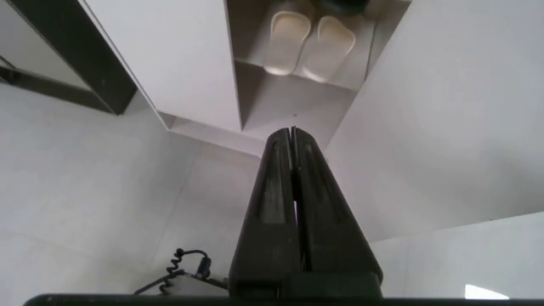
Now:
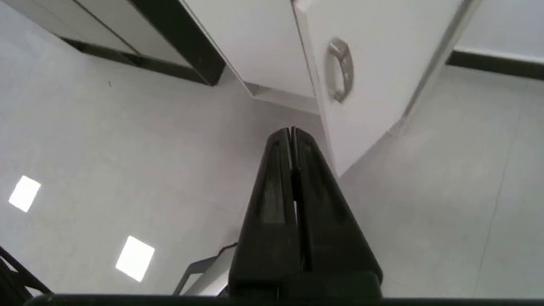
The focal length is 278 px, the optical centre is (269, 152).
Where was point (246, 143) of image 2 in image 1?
[157, 181]
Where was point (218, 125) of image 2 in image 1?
[122, 160]
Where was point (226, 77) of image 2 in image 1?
[136, 106]
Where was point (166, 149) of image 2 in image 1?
[46, 190]
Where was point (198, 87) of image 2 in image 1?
[99, 115]
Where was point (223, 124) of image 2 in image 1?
[129, 159]
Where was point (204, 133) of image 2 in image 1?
[103, 170]
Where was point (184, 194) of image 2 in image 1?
[68, 248]
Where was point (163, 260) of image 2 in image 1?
out of view
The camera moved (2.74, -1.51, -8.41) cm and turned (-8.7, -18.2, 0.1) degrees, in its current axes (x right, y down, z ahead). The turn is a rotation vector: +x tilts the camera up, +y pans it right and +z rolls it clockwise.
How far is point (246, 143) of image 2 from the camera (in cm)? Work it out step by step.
Match in image 1: (157, 181)
Lens distortion: small
Without the rotation = (157, 181) rotated by (8.7, 18.2, -0.1) degrees = (251, 138)
Shift in x = 251 - 246 = 5 px, too small to triangulate
Estimated depth ≈ 116.1 cm
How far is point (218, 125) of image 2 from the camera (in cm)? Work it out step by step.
Match in image 1: (122, 160)
Lens distortion: small
Without the rotation = (122, 160) rotated by (8.7, 18.2, -0.1) degrees = (221, 119)
Shift in y = 119 - 125 = -6 px, too small to triangulate
Estimated depth ≈ 121.2 cm
